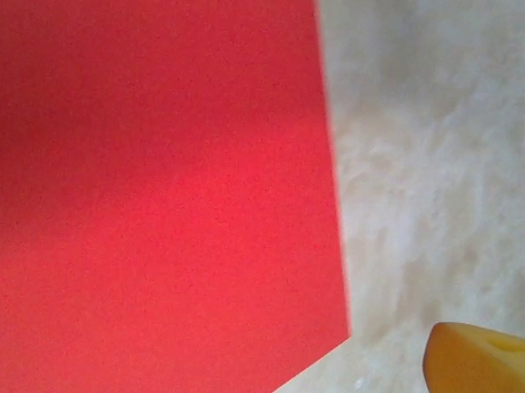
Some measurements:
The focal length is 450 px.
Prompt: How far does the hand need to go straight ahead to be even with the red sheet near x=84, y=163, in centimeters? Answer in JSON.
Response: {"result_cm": 6.4}

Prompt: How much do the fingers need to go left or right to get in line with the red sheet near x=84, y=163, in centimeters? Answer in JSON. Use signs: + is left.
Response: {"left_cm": 3.7}

